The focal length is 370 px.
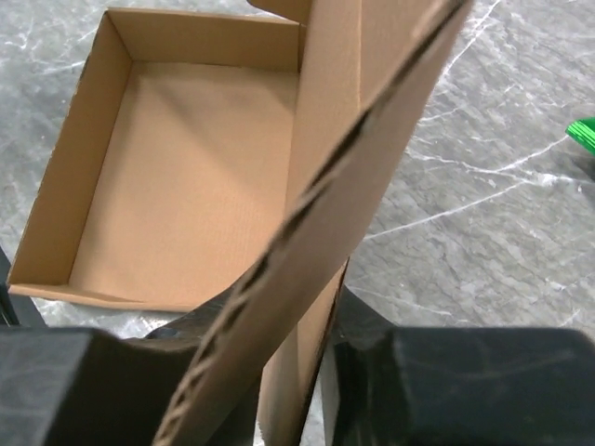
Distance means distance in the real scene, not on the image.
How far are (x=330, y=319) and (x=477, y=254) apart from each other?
0.936 feet

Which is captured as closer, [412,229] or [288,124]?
[412,229]

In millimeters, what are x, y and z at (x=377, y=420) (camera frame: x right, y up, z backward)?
(7, -18, -34)

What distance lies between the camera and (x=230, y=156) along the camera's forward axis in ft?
1.151

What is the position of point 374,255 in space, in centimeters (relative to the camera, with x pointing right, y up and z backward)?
(6.1, -3.0, -32.3)

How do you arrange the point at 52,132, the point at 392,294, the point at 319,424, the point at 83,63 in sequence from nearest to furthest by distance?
the point at 319,424, the point at 392,294, the point at 52,132, the point at 83,63

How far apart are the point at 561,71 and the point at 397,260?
0.288 metres

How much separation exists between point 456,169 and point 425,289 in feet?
0.404

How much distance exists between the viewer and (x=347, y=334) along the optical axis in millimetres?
73

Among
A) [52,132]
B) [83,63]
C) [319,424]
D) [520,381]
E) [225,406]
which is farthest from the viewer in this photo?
[83,63]

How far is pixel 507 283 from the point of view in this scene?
12.41 inches

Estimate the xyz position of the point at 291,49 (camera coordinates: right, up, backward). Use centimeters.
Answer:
(-1.3, 16.8, -35.6)

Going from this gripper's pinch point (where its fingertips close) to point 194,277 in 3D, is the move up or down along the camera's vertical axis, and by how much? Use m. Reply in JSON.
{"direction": "down", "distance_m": 0.030}

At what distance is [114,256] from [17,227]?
10.1cm

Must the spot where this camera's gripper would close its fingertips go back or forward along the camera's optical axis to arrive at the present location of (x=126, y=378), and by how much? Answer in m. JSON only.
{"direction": "back", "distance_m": 0.112}

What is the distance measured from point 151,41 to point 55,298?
0.257 m

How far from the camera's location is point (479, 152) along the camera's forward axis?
35.8cm

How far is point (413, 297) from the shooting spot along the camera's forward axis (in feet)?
1.019

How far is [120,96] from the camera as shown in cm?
36.5

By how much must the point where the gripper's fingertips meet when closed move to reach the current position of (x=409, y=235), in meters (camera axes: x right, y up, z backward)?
(0.100, 0.005, -0.180)

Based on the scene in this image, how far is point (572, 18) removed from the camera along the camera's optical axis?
0.418m

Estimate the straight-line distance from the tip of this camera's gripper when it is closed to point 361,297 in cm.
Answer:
17.6

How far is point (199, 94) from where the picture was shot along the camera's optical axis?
374mm

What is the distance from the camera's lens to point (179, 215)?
1.085ft

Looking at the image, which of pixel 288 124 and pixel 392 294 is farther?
pixel 288 124

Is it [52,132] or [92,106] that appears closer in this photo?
[92,106]

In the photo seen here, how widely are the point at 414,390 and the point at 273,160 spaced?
331 mm
